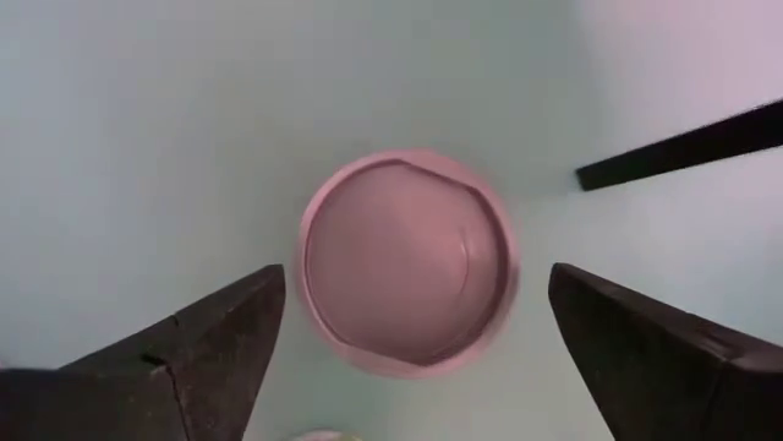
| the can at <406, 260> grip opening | 6.4 cm |
